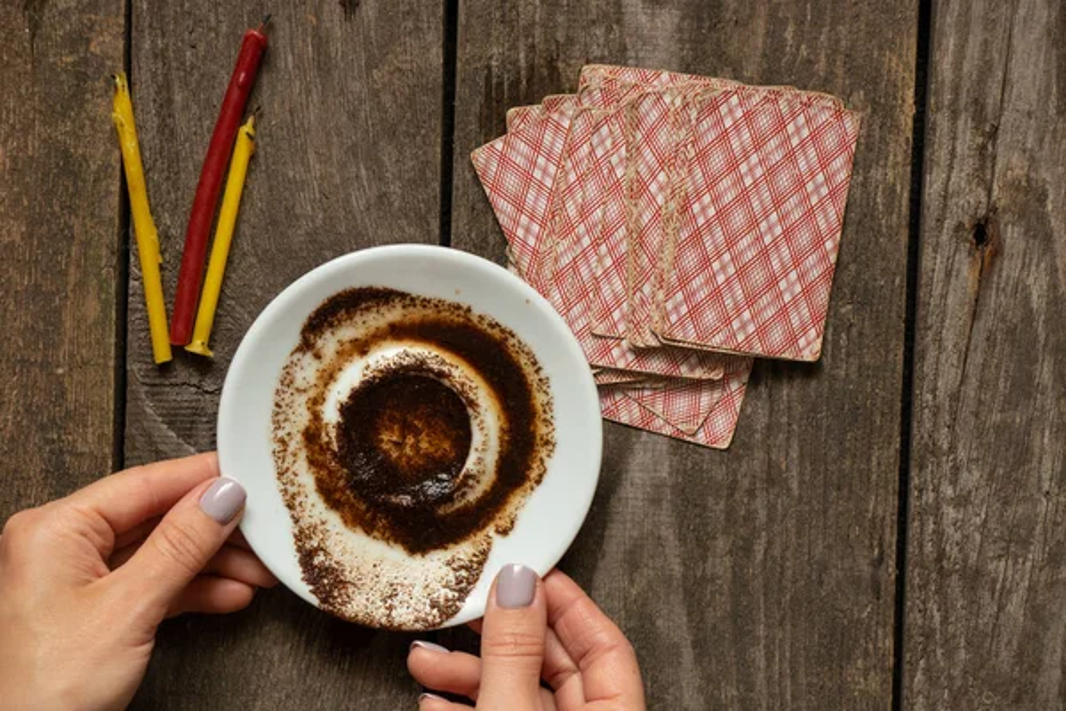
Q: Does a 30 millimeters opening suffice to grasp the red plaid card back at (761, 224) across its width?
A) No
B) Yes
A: A
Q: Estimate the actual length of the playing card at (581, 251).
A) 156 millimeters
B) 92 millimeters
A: B
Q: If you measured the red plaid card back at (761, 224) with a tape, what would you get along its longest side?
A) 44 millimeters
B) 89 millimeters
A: B
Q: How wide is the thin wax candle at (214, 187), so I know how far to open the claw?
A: 8 millimeters
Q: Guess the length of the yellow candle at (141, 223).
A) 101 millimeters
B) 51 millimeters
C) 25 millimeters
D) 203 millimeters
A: A
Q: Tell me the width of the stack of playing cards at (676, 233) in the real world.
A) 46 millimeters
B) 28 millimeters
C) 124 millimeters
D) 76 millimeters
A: C
